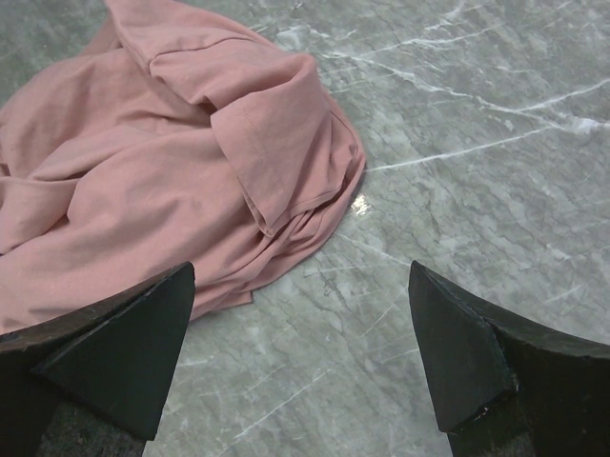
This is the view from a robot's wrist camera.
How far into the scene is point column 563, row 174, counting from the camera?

around 28.1 cm

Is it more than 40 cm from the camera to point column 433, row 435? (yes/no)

no

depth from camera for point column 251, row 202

around 25.7 cm

